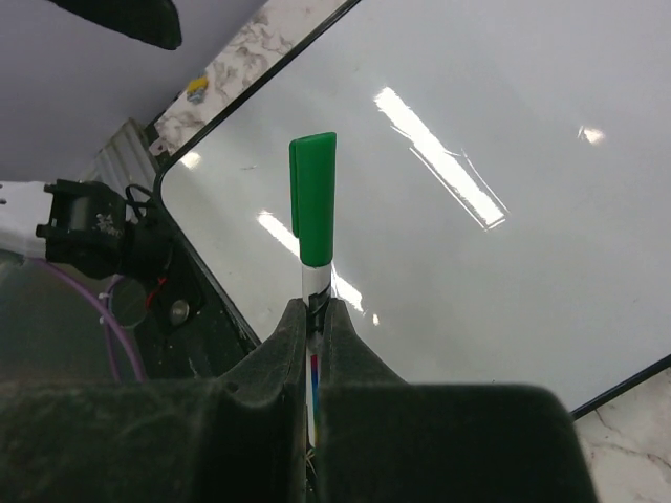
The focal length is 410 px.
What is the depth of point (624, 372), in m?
0.25
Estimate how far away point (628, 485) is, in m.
0.26
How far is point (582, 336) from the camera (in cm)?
25.6
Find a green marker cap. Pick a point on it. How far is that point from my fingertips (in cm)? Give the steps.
Where the fingertips would meet: pixel (321, 308), depth ≈ 14.9 cm
Green marker cap: pixel (310, 152), depth ≈ 11.5 cm
Forward = object depth − fingertip depth = 11.5 − 14.9 = -3.4 cm
Right of the fingertips ≈ -0.2 cm
Down from the fingertips ≈ -4.8 cm
Distance = √(forward² + right² + down²) = √((-3.4)² + (-0.2)² + (-4.8)²) = 5.9 cm
